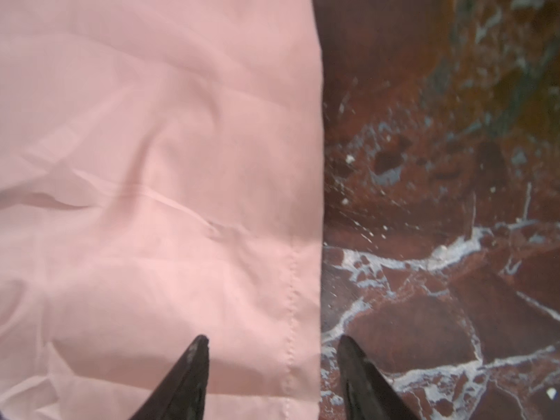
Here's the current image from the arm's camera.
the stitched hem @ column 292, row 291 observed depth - 6.5 inches
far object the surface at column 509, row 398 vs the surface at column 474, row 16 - The surface at column 509, row 398
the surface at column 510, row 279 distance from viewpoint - 6.0 inches
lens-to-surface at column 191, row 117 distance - 5.6 inches
